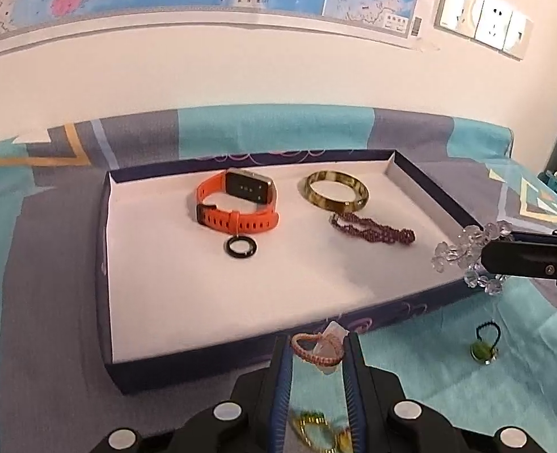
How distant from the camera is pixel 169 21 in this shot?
0.979ft

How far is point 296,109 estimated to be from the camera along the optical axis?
401mm

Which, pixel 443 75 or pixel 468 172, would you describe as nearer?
pixel 468 172

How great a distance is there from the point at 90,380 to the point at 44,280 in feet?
0.298

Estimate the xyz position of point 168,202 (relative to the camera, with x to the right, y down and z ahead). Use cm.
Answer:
(-9.5, -2.1, 28.9)

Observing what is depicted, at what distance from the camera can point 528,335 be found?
0.701ft

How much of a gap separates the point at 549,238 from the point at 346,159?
9.07 inches

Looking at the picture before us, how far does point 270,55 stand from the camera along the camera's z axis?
36.3 cm

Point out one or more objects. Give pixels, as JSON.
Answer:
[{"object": "clear crystal bead bracelet", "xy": [465, 246]}, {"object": "small black ring", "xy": [239, 247]}, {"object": "maroon beaded bracelet", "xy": [371, 230]}, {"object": "pink braided bracelet", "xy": [315, 349]}, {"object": "green-yellow bracelet", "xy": [320, 433]}, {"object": "brown-gold bangle", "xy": [336, 190]}]

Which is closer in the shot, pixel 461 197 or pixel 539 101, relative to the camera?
pixel 461 197

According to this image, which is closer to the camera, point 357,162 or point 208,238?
point 208,238

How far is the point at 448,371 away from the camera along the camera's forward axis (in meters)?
0.188

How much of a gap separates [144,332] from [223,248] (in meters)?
0.088

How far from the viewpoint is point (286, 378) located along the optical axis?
0.316 ft

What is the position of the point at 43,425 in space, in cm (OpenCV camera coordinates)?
(-12.8, 9.9, 13.0)

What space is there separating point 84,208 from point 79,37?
0.174 metres

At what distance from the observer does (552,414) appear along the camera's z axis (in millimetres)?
156

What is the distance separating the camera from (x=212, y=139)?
0.372 m
